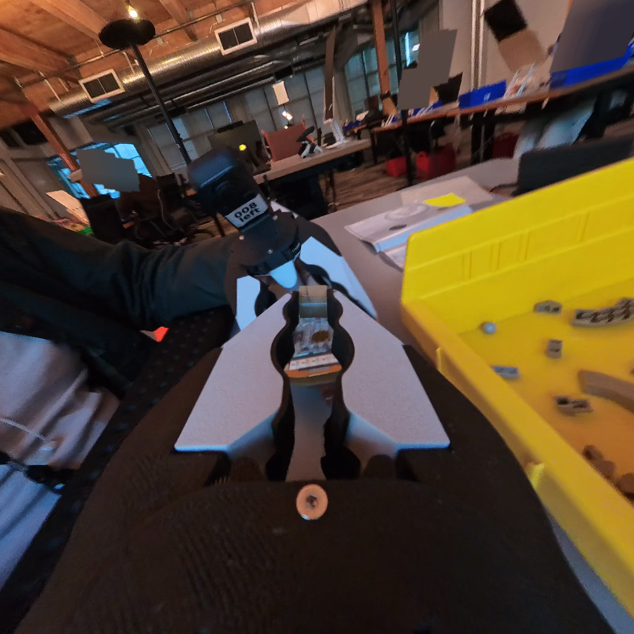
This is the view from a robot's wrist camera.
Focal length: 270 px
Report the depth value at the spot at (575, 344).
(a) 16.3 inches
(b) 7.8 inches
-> b
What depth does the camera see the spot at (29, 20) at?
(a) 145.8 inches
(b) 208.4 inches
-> a
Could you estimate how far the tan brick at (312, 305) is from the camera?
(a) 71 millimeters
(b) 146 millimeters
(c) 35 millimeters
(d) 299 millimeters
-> b
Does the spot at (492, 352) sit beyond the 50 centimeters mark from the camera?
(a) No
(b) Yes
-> a
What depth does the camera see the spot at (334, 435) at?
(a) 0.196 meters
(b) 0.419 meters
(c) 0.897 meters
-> a
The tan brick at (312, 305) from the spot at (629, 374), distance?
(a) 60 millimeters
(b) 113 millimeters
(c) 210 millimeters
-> c
